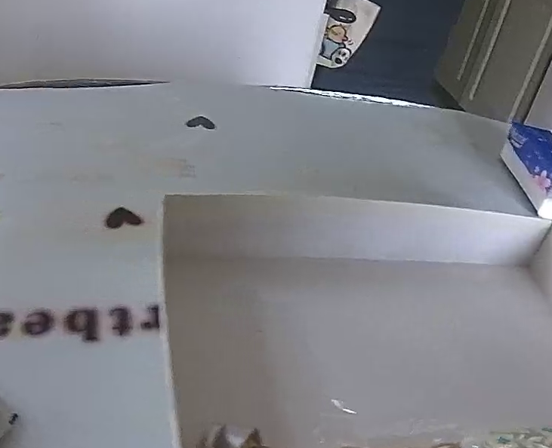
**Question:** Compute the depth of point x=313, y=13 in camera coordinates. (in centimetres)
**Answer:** around 140.8 cm

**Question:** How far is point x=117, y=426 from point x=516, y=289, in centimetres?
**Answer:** around 32.5 cm

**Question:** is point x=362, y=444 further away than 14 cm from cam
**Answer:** yes

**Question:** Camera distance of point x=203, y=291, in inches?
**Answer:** around 14.0 in

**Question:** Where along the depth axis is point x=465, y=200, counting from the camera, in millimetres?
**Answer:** around 530 mm

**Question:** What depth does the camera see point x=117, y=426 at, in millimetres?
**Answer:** around 270 mm

